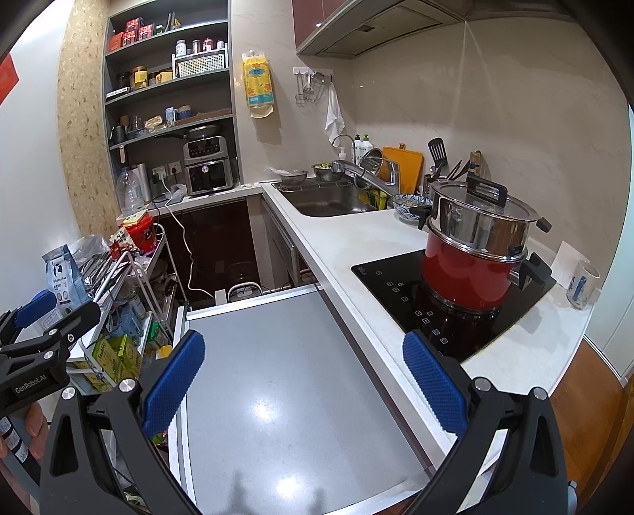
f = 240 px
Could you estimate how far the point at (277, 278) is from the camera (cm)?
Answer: Somewhere near 167.0 cm.
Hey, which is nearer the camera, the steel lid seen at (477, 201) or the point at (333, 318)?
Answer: That would be the steel lid seen at (477, 201).
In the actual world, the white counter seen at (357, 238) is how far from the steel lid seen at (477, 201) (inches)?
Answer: Around 13.9 in, point to point.
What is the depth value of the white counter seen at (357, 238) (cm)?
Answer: I'd estimate 62.8 cm.
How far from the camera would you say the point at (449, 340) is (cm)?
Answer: 31.0 cm or so.
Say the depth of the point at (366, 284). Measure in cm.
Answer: It's roughly 45.0 cm from the lens.
